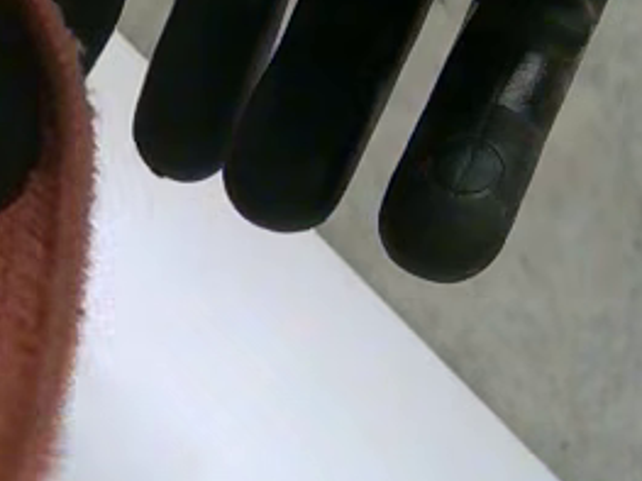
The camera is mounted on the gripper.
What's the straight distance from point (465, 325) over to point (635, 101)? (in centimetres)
About 17.3 centimeters.
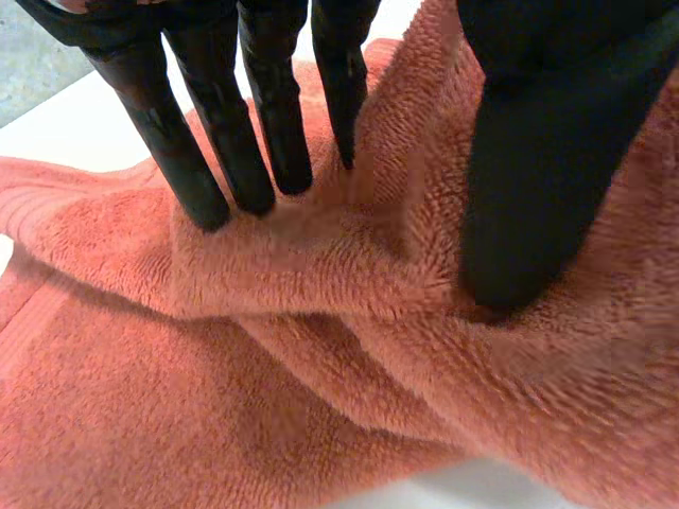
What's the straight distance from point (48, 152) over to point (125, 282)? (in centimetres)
About 35.2 centimeters.
